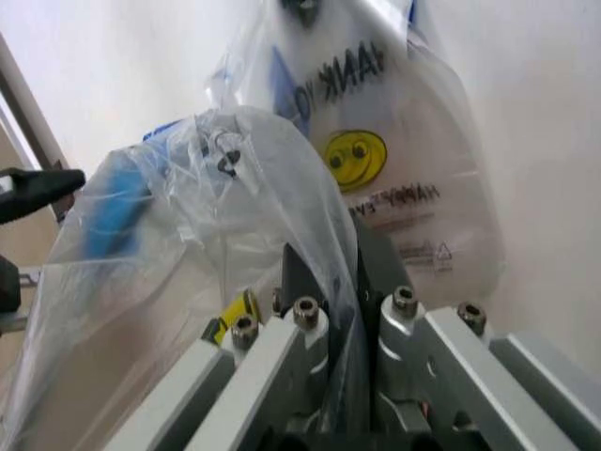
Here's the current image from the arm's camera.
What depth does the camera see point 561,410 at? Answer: approximately 6.2 cm
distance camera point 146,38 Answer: approximately 53.7 cm
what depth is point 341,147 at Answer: approximately 42.3 cm
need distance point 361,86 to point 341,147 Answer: approximately 6.7 cm
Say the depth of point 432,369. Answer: approximately 8.0 cm
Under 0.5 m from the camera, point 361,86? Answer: yes
